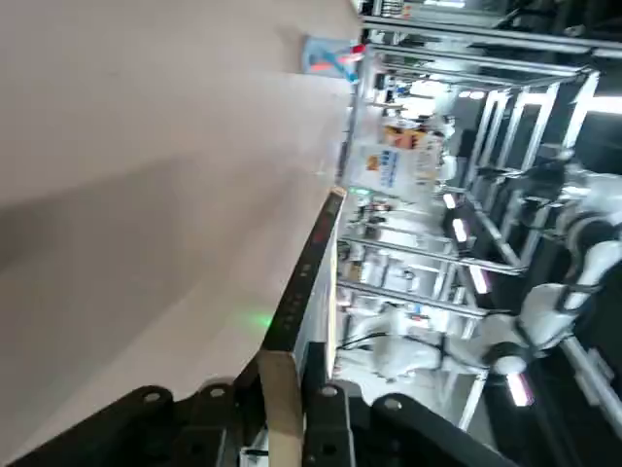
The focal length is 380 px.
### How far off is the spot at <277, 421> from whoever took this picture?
0.121 metres

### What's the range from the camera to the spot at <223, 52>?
0.466 metres

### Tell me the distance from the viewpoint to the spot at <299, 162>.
0.983 metres

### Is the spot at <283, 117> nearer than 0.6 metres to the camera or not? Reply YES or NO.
NO

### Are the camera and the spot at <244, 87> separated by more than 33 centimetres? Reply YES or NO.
YES

